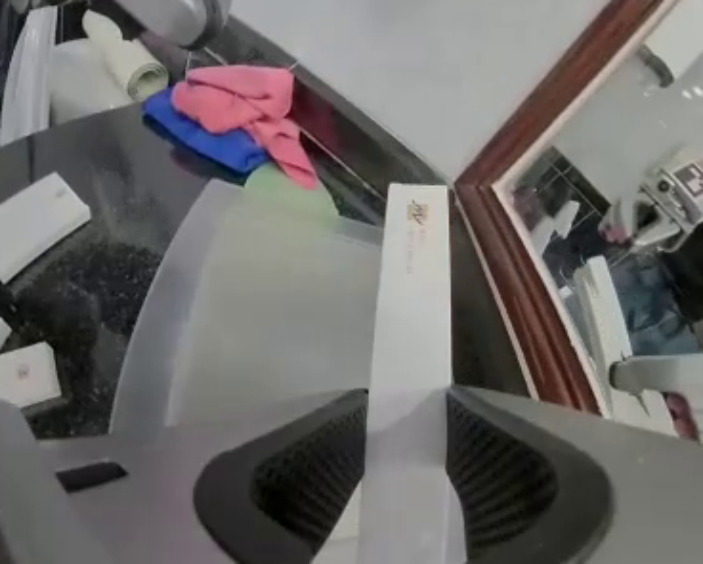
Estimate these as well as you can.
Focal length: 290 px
the tray at (226, 310) depth (from camera) (cm): 17.6
the spot at (447, 176) / the spot at (549, 41) distance (cm): 14.7
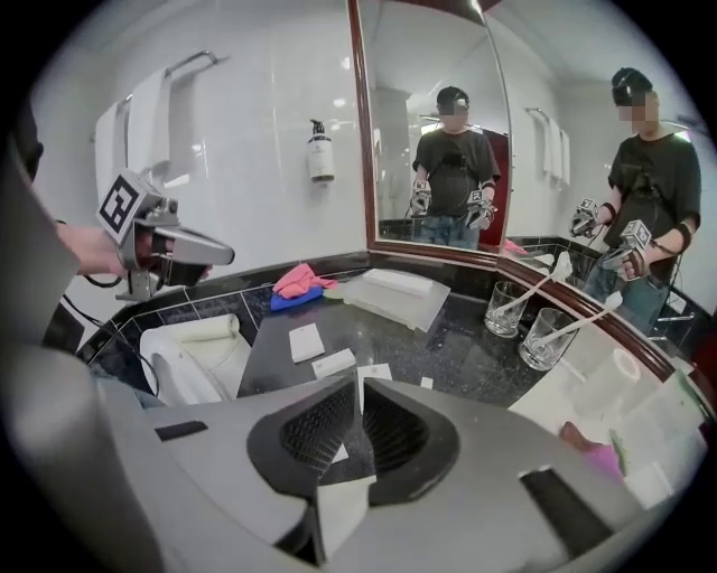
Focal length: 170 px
the spot at (376, 369) depth (from camera) (cm): 25.5
the spot at (269, 329) / the spot at (500, 309) distance (cm): 53.8
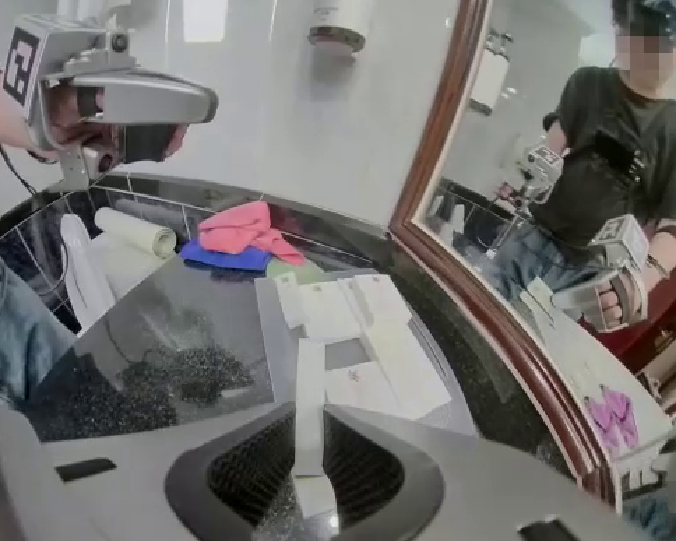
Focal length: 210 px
the packets at (375, 330) depth (from camera) (cm): 23.0
the spot at (125, 375) / the tray at (273, 351) distance (cm): 19.0
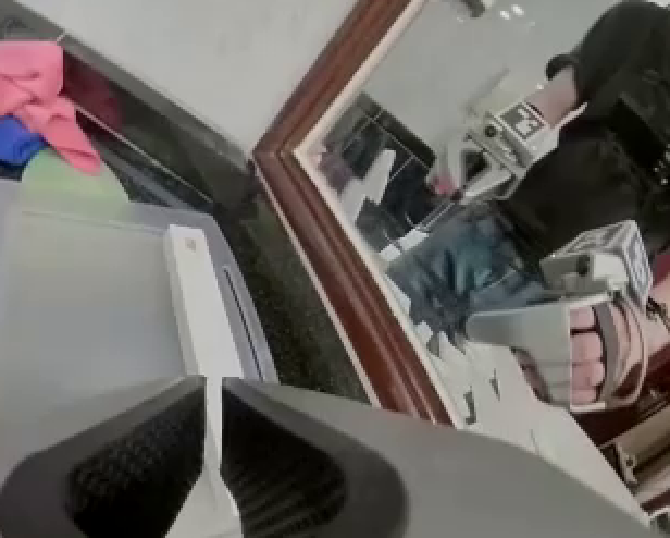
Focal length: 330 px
the spot at (218, 299) depth (from camera) (cm): 21.2
the spot at (146, 144) / the spot at (190, 245) distance (cm): 13.2
